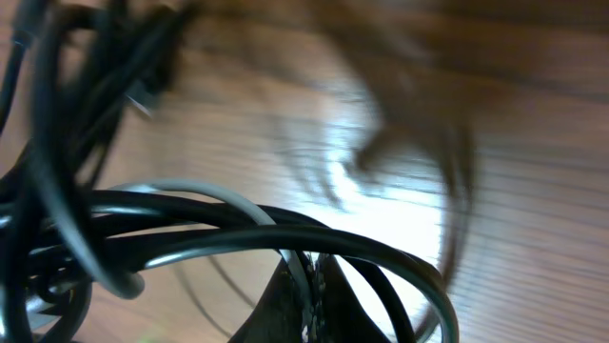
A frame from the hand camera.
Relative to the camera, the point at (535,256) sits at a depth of 0.102 metres.
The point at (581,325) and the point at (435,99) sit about 0.094 metres from each other.
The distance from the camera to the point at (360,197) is 0.119 metres.
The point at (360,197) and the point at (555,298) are 0.074 metres apart.
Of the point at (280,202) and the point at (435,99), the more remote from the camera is the point at (280,202).
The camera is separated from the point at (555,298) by 0.105 metres.
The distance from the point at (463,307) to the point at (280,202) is 0.085 metres.
